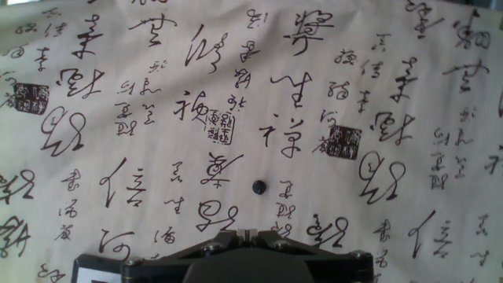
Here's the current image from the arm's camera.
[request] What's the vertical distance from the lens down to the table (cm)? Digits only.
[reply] 34.2
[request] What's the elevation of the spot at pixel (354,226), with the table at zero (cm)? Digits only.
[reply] 0.0
